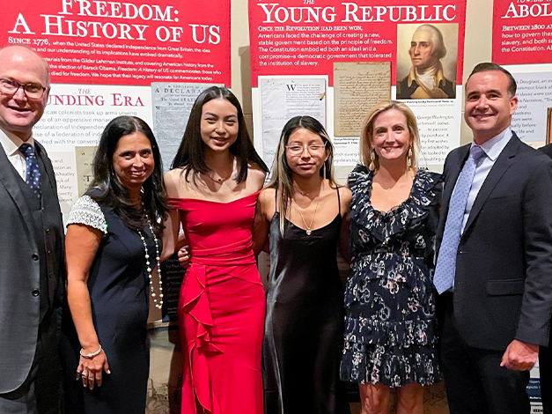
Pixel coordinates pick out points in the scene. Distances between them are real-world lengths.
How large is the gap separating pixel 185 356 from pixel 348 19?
2.14 m

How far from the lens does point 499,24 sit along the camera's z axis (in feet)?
9.00

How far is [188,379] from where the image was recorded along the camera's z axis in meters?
2.47

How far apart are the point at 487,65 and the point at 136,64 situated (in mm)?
1926

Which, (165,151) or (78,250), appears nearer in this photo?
(78,250)

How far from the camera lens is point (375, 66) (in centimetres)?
284

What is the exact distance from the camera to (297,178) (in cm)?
251

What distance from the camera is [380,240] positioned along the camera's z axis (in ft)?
7.28

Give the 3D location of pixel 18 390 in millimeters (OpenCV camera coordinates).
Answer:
(-987, 706, 1881)

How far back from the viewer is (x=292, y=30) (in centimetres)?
283

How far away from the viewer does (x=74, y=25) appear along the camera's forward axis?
2.67 metres

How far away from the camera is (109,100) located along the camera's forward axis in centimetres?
278

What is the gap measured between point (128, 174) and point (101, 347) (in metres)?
0.76

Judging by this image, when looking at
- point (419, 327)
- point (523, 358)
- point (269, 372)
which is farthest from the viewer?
point (269, 372)

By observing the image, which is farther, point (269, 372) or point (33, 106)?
point (269, 372)

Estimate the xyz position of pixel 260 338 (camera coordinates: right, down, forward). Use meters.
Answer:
(-0.08, 0.70, 2.51)

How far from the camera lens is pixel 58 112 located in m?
2.71

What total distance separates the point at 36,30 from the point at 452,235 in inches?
94.0

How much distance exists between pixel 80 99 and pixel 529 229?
2.41 meters

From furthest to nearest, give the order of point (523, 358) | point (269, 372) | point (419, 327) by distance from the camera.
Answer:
point (269, 372), point (419, 327), point (523, 358)

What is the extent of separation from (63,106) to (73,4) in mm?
551

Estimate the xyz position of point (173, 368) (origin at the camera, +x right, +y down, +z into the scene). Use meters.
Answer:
(-0.63, 1.00, 2.94)

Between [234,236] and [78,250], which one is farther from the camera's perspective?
[234,236]
